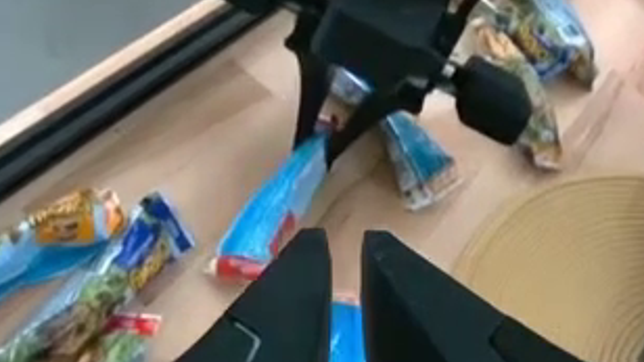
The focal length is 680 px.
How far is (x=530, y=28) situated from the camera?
1.729 ft

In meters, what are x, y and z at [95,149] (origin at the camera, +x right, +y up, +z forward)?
(-0.134, 0.019, 0.391)

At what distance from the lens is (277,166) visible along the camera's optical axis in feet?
1.383

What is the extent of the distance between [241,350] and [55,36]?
1536 millimetres

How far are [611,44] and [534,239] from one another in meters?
0.234

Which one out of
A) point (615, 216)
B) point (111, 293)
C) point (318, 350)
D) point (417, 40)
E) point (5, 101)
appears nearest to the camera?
point (318, 350)

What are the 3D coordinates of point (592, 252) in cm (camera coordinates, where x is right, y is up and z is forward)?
(17.7, -4.6, 45.7)

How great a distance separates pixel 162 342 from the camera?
0.345m

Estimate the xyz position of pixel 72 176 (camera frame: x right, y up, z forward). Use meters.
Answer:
(-0.142, 0.002, 0.376)

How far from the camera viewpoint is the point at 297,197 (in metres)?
0.384

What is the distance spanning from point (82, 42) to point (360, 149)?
1.193 metres

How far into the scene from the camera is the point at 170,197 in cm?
38.9

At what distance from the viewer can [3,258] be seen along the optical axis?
12.37 inches

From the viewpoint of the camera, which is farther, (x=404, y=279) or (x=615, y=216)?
(x=615, y=216)

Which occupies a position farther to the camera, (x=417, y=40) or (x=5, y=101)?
(x=5, y=101)

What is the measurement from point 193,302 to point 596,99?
36.0 centimetres

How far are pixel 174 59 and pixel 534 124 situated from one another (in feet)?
0.813

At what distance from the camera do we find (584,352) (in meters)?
0.415

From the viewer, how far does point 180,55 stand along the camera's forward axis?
0.433 metres

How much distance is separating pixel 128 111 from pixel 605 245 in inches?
12.71

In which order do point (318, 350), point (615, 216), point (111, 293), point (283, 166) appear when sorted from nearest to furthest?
point (318, 350) < point (111, 293) < point (283, 166) < point (615, 216)

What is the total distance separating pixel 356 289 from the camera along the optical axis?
0.387 meters

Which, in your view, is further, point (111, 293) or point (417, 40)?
point (111, 293)
